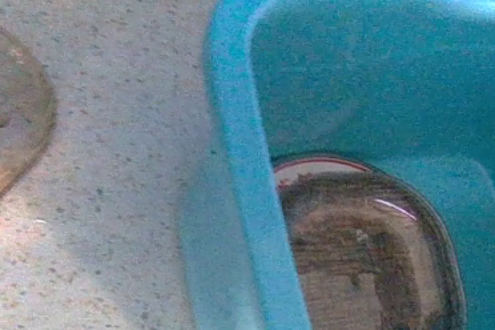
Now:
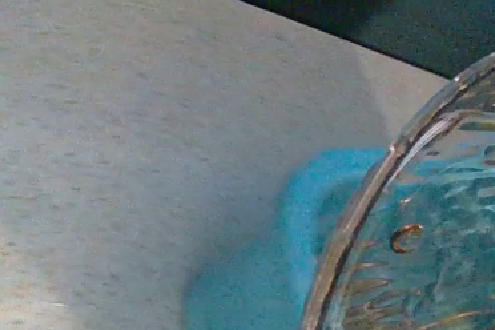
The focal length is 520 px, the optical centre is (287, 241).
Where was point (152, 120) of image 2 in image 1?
[134, 28]
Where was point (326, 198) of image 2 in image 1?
[276, 27]
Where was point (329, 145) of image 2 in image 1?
hidden
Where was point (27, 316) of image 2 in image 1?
[5, 232]
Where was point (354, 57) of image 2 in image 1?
out of view
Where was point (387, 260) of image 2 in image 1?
moved
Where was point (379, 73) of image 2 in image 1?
out of view
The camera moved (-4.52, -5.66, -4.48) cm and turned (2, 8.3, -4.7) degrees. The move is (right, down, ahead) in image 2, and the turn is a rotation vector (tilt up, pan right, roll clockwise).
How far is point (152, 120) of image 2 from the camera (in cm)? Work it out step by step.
In image 1: (134, 28)
Lens distortion: small
With the camera's turn undone = (134, 28) rotated by (-2, -8.3, 4.7) degrees = (69, 23)
Parallax in y = 23 − 120 = -97 px
Pixels from centre = 23 − 241 = -218 px
Depth = (focal length × move down − pixels from centre × move ahead) / parallax = (520 × (-5.66) − (-218) × (-4.48)) / (-97) = (-2943.2 − 976.64) / (-97) = -3919.84 / (-97) = 40.4 cm
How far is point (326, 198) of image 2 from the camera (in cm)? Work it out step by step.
In image 1: (276, 27)
Lens distortion: small
With the camera's turn undone = (276, 27) rotated by (-2, -8.3, 4.7) degrees = (218, 42)
Parallax in y = 42 − 198 = -156 px
Pixels from centre = 42 − 241 = -199 px
Depth = (focal length × move down − pixels from centre × move ahead) / parallax = (520 × (-5.66) − (-199) × (-4.48)) / (-156) = (-2943.2 − 891.52) / (-156) = -3834.72 / (-156) = 24.6 cm
